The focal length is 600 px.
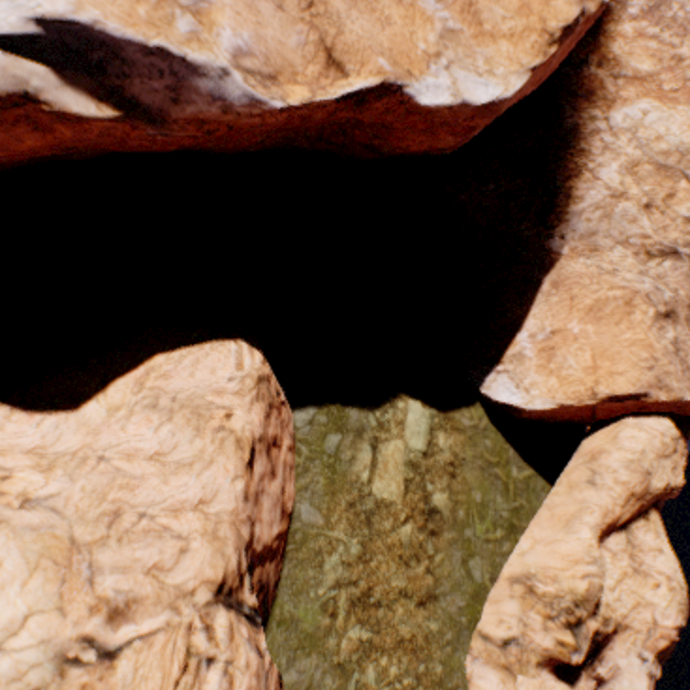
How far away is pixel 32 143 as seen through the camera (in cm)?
1393

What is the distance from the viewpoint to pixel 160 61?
47.3ft

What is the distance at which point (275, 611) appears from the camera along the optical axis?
1793cm

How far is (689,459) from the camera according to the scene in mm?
33218

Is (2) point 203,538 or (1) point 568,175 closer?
(2) point 203,538

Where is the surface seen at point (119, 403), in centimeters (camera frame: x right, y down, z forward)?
(-599, 157, 1593)

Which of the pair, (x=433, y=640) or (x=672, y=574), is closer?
(x=433, y=640)

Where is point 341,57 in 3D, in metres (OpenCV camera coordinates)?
(-0.11, -8.40, 17.61)

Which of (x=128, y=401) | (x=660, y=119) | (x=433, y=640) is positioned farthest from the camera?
(x=660, y=119)

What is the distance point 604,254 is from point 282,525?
2084 centimetres

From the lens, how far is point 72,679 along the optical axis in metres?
12.0

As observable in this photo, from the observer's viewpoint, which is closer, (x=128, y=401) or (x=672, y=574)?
(x=128, y=401)

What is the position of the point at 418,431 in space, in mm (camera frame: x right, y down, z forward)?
(2902, 3455, 23843)

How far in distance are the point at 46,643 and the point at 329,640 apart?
30.4 ft

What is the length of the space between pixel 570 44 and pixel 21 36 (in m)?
19.4

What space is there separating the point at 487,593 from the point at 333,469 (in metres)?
8.40

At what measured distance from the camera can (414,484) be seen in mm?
22905

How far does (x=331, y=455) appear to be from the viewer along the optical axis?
21015mm

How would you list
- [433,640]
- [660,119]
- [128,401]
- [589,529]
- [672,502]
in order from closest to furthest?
[128,401] < [433,640] < [589,529] < [672,502] < [660,119]

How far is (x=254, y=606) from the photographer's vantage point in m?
15.3

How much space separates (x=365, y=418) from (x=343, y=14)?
13.5m

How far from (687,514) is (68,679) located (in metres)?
30.8

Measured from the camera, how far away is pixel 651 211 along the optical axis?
104 feet
